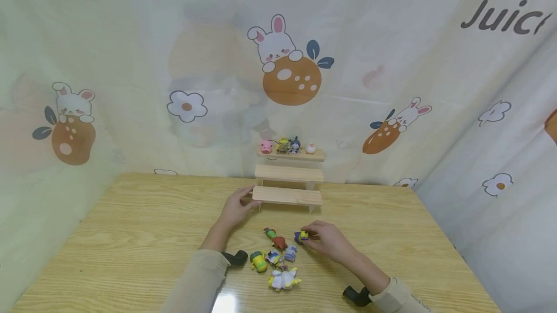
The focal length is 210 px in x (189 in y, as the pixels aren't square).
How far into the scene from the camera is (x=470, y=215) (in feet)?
2.402

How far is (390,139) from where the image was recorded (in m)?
0.642

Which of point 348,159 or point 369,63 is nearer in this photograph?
point 369,63

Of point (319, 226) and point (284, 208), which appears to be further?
point (284, 208)

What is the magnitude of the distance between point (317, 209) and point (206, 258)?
34.7 centimetres

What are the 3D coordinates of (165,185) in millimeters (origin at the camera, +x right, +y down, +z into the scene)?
(-330, 101, 676)

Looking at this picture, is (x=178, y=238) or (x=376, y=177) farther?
(x=376, y=177)

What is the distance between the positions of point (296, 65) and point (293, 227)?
453 mm

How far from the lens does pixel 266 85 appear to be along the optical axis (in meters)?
0.500

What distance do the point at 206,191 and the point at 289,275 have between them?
0.357m

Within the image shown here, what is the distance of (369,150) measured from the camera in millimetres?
646

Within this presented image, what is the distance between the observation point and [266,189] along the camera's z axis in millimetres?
633

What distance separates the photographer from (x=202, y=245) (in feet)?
1.608

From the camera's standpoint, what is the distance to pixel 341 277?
483 millimetres

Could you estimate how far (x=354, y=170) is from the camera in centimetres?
71.3

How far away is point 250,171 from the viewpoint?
72.5 centimetres

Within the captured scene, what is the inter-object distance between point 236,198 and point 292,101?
0.314 metres

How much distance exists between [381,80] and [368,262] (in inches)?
16.93

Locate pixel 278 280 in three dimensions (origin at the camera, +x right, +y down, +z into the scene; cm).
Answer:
(2.0, 29.2, 45.3)

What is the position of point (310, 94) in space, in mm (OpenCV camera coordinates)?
(100, -166, 514)

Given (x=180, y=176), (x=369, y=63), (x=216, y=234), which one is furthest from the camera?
(x=180, y=176)

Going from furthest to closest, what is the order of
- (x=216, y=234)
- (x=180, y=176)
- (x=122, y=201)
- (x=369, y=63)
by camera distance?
(x=180, y=176), (x=122, y=201), (x=216, y=234), (x=369, y=63)

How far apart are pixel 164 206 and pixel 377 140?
65.0 cm
